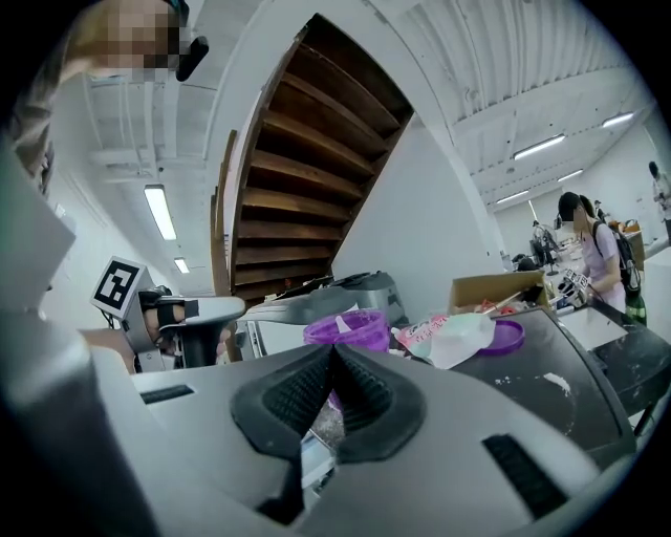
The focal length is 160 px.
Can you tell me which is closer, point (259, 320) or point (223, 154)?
point (259, 320)

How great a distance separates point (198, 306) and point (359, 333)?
21.8cm

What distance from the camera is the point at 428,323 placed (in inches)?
16.31

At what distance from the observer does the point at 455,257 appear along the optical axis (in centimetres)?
118.7

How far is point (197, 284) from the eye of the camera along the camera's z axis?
3239mm

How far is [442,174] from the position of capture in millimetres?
1154

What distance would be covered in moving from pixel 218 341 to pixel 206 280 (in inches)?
179.09

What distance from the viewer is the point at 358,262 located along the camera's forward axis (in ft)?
6.09

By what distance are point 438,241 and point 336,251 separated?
3.964 feet

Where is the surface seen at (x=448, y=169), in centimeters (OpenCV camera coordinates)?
(100.7, -87.5, 111.9)

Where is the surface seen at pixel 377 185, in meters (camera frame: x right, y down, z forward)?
(0.445, -0.872, 1.559)

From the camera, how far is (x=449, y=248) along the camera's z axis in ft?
3.98

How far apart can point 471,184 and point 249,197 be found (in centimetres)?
231.2

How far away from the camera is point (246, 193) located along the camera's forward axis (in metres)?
1.01

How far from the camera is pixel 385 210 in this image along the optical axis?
5.105 ft

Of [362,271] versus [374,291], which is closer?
[374,291]

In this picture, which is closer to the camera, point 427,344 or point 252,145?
point 427,344

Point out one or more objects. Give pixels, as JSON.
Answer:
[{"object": "tub", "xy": [351, 327]}]
